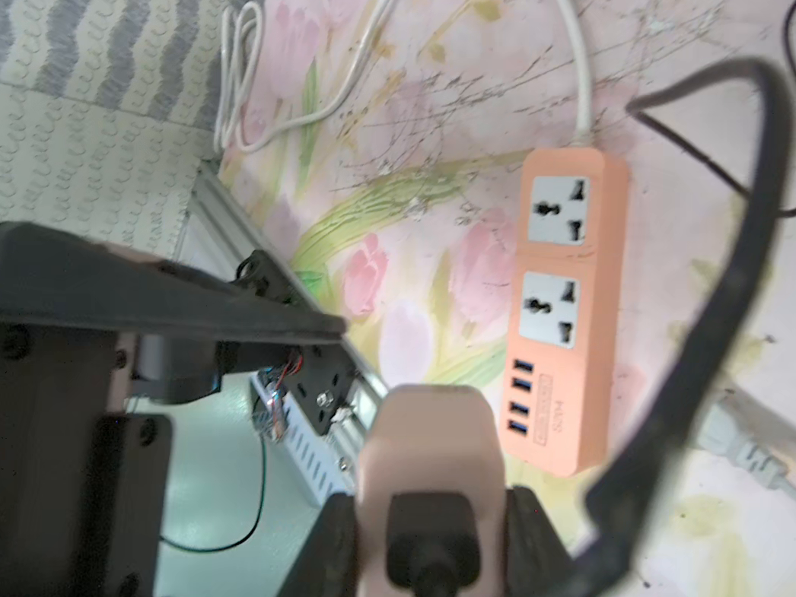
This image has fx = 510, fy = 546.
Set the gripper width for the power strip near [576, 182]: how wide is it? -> Approx. 5.5 cm.
